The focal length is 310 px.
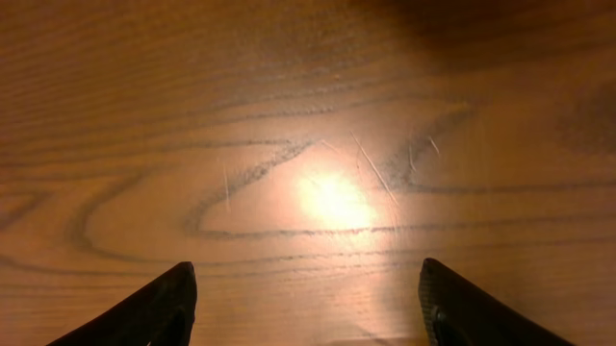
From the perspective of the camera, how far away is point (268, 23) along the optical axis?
152mm

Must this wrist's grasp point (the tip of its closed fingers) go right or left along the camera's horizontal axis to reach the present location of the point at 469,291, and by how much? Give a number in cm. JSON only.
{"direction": "right", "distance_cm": 4.0}

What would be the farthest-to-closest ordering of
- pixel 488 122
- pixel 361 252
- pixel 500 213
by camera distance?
pixel 361 252 → pixel 500 213 → pixel 488 122

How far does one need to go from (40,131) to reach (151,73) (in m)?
0.093

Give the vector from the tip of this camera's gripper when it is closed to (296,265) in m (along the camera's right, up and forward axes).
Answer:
(-0.005, -0.030, 0.121)

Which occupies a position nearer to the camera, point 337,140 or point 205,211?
point 337,140

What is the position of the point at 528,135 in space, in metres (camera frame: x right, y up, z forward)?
(0.113, 0.018, 0.157)

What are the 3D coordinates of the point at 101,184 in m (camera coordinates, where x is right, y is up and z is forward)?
(-0.137, -0.008, 0.208)

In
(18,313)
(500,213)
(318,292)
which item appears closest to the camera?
(500,213)

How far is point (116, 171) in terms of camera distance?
202 mm

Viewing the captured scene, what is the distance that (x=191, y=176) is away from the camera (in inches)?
7.71

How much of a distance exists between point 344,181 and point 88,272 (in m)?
0.222

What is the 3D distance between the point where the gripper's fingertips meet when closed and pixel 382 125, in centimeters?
10.1

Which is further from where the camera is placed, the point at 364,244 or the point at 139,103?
the point at 364,244

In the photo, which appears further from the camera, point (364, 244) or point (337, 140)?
point (364, 244)

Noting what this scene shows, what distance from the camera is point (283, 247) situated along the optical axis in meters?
0.210

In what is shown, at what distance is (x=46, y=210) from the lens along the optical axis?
226 millimetres

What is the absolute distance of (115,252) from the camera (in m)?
0.234

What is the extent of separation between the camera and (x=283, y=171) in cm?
18.5

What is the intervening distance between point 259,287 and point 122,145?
0.135 m

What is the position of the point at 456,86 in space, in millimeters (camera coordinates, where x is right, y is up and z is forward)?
(74, 42, 152)

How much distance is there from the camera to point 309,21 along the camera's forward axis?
14.9cm

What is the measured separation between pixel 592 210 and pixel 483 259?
0.061 metres

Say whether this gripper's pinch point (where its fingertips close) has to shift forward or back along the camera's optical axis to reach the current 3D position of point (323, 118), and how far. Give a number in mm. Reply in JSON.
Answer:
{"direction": "forward", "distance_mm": 73}

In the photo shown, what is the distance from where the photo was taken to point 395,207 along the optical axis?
0.185m

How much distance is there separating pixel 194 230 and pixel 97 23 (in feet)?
0.437

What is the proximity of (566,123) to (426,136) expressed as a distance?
0.215 feet
